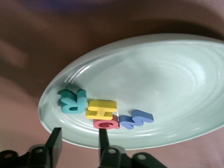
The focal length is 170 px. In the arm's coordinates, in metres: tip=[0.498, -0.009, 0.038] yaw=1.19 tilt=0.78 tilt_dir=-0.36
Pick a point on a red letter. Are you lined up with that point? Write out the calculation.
Red letter: pixel (106, 123)
Spot straight below the gripper: (79, 114)
Gap right in the image ≈ 0.032 m
Gap up in the image ≈ -0.036 m
Image right, in the arm's axes = (cos(yaw), sin(yaw)) = (cos(1.19), sin(1.19)) = (0.372, 0.928)
Image up, in the arm's axes = (-sin(yaw), cos(yaw)) = (-0.928, 0.372)
Move = gap right * image right + gap up * image up = 0.032 * (0.372, 0.928) + (-0.036) * (-0.928, 0.372) = (0.045, 0.016) m
Goal = tip + move = (0.498, -0.009) + (0.045, 0.016) = (0.543, 0.007) m
Length of the move = sqrt(0.045^2 + 0.016^2) = 0.048 m
Lined up (within 0.02 m)? 0.048 >= 0.02, so no
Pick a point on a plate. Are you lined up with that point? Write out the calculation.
Plate: pixel (167, 77)
Spot straight below the gripper: (79, 114)
Gap right in the image ≈ 0.084 m
Gap up in the image ≈ 0.046 m
Image right, in the arm's axes = (cos(yaw), sin(yaw)) = (cos(1.19), sin(1.19)) = (0.372, 0.928)
Image up, in the arm's axes = (-sin(yaw), cos(yaw)) = (-0.928, 0.372)
Move = gap right * image right + gap up * image up = 0.084 * (0.372, 0.928) + 0.046 * (-0.928, 0.372) = (-0.011, 0.095) m
Goal = tip + move = (0.498, -0.009) + (-0.011, 0.095) = (0.487, 0.086) m
Length of the move = sqrt((-0.011)^2 + 0.095^2) = 0.096 m
Lined up (within 0.02 m)? 0.096 >= 0.02, so no
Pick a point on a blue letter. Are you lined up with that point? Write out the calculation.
Blue letter: pixel (136, 119)
Spot straight below the gripper: (79, 114)
Gap right in the image ≈ 0.066 m
Gap up in the image ≈ -0.023 m
Image right, in the arm's axes = (cos(yaw), sin(yaw)) = (cos(1.19), sin(1.19)) = (0.372, 0.928)
Image up, in the arm's axes = (-sin(yaw), cos(yaw)) = (-0.928, 0.372)
Move = gap right * image right + gap up * image up = 0.066 * (0.372, 0.928) + (-0.023) * (-0.928, 0.372) = (0.046, 0.053) m
Goal = tip + move = (0.498, -0.009) + (0.046, 0.053) = (0.544, 0.044) m
Length of the move = sqrt(0.046^2 + 0.053^2) = 0.070 m
Lined up (within 0.02 m)? 0.070 >= 0.02, so no
